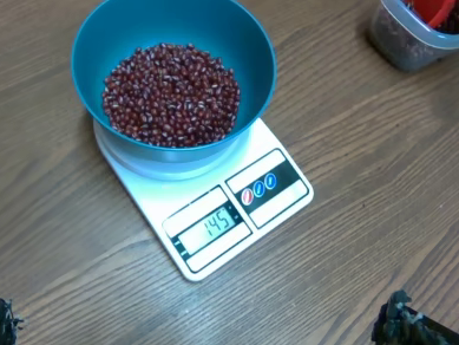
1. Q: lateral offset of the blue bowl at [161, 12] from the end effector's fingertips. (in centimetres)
Left: 3.7 cm.
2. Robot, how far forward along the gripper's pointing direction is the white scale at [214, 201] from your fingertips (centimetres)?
24.3 cm.
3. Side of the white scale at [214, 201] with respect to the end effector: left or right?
Right.
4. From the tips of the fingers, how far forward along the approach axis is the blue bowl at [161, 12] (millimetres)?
321 mm.
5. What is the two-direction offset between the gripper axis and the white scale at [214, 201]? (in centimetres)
Right: 1.3 cm / down: 9.7 cm.
